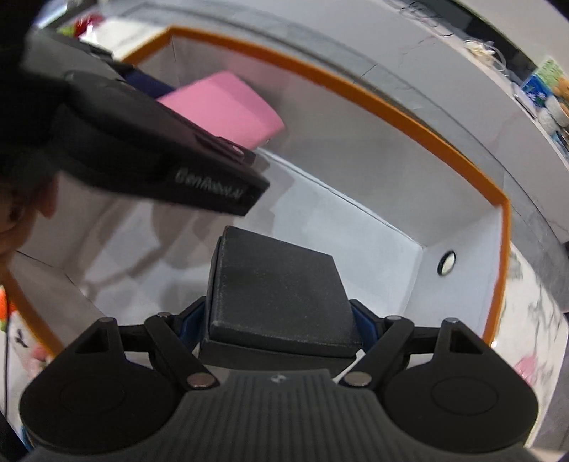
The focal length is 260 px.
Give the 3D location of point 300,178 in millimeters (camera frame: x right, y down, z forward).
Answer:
(10, -80, 294)

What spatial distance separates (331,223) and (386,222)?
0.245ft

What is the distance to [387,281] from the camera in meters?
0.282

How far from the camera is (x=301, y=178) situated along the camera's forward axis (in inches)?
11.58

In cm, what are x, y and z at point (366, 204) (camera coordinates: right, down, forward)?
(8.8, -5.2, 29.9)

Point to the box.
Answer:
(390, 109)

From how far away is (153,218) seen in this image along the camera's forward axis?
0.842 feet

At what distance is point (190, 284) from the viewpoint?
0.811ft

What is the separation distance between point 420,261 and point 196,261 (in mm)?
260

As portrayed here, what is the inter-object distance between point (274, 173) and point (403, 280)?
19.3 cm

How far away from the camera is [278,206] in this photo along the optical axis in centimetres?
27.7

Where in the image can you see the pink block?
(228, 107)

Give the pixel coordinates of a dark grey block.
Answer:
[277,281]

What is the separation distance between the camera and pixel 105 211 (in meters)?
0.241

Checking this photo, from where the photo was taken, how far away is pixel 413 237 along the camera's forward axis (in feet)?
1.001

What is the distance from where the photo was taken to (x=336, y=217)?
0.952 feet

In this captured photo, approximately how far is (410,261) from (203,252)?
0.238 m
